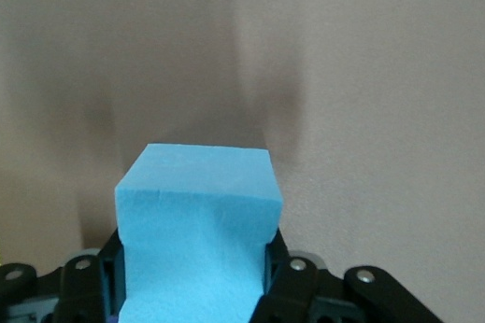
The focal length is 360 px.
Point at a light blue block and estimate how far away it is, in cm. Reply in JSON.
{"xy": [199, 207], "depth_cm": 12.8}
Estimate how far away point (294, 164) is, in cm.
18.2
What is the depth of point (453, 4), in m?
0.16
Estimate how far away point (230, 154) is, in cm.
16.9
